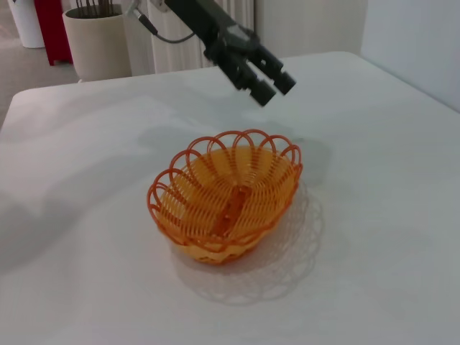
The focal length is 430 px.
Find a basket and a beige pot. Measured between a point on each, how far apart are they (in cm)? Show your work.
Basket: at (221, 203), depth ≈ 41.2 cm
Beige pot: at (98, 44), depth ≈ 210.2 cm
Difference across the image ≈ 90.8 cm
Depth difference = 210.2 - 41.2 = 169.0 cm
Distance = √(difference across the image² + depth difference²) = √(90.8² + 169.0²) = 191.8 cm
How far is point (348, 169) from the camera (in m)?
0.473
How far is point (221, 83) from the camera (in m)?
0.711
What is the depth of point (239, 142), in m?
0.533
